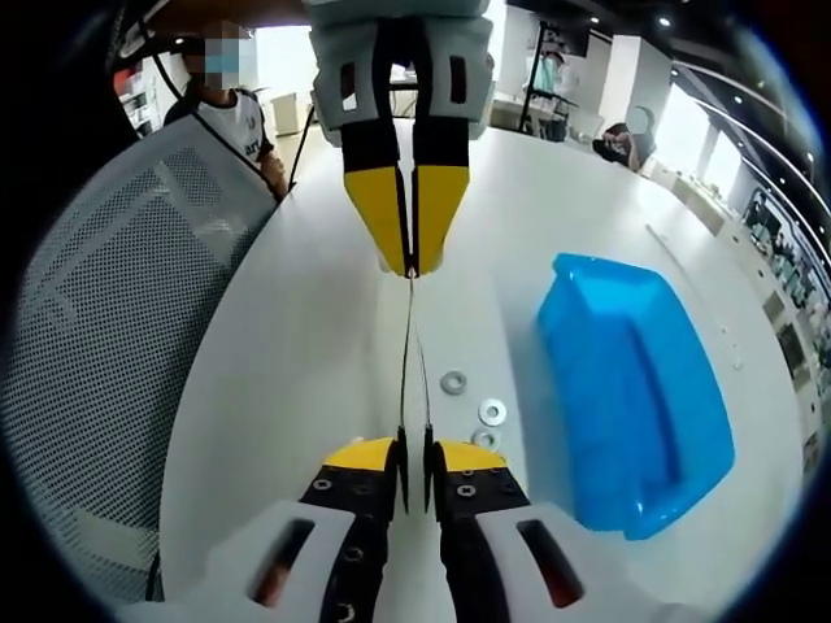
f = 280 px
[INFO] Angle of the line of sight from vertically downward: 40°
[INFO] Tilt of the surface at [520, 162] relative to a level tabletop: 0°
